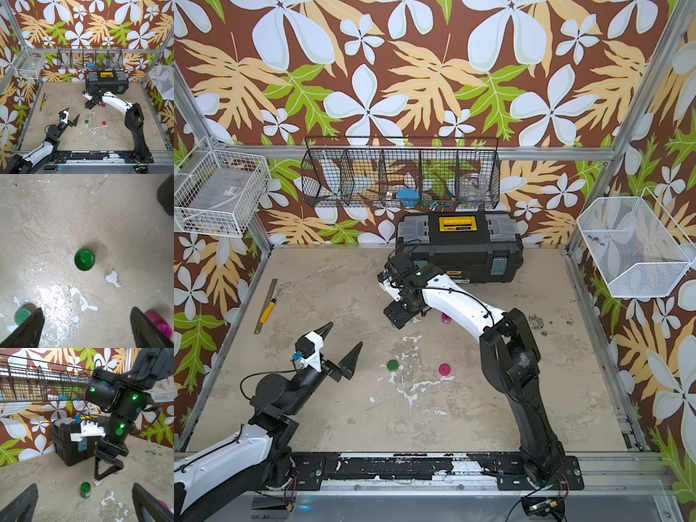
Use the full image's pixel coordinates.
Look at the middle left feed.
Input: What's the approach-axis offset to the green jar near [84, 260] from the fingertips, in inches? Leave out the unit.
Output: 3.0
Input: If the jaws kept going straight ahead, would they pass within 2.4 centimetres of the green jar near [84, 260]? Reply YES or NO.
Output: YES
